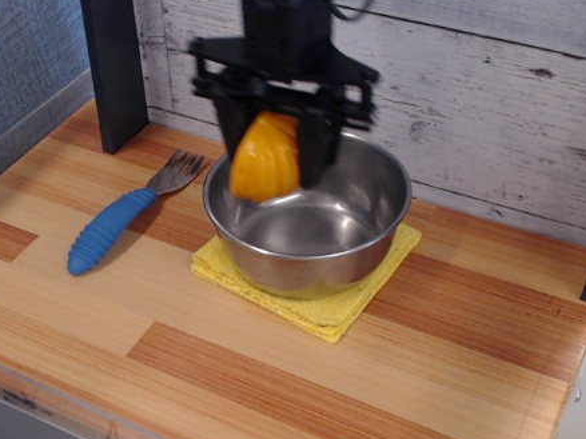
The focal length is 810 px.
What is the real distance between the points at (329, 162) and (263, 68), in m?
0.069
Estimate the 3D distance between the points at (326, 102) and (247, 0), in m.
0.061
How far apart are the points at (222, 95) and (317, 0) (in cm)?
6.6
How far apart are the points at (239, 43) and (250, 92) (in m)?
0.025
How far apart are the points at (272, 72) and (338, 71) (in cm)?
3.1
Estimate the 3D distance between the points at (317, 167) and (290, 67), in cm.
5.5
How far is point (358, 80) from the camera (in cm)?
38.3
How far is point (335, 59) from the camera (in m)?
0.398
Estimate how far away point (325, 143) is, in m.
0.404
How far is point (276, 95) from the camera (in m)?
0.411
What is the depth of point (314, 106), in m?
0.396
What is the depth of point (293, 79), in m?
0.391
